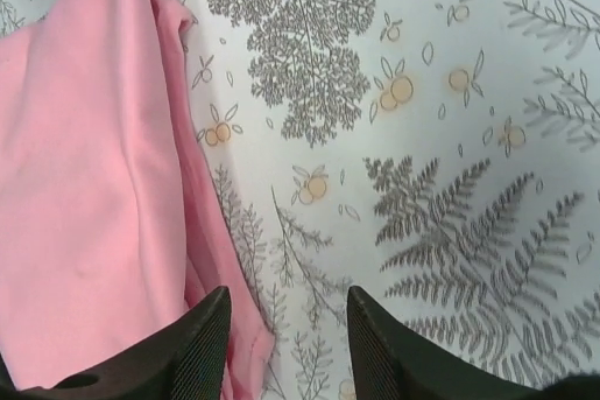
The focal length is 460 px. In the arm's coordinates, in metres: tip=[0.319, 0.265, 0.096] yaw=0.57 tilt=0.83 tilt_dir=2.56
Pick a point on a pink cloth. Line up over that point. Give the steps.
Pink cloth: at (90, 225)
Where the gripper would land: (359, 255)
Error right in the image ≈ -0.139 m
Error up in the image ≈ 0.012 m
Image right, in the arm's axes = (cos(yaw), sin(yaw)) = (cos(0.57), sin(0.57)) = (0.842, 0.540)
Image up, in the arm's axes = (-sin(yaw), cos(yaw)) = (-0.540, 0.842)
Move = error right · image right + error up · image up = -0.139 · (0.842, 0.540) + 0.012 · (-0.540, 0.842) = (-0.124, -0.065) m
New position = tip + move = (0.319, 0.265) + (-0.124, -0.065) = (0.195, 0.200) m
Distance to move = √((-0.124)² + (-0.065)²) = 0.140 m
Lined up before the move (within 0.02 m)? 0.140 ≥ 0.02, so no
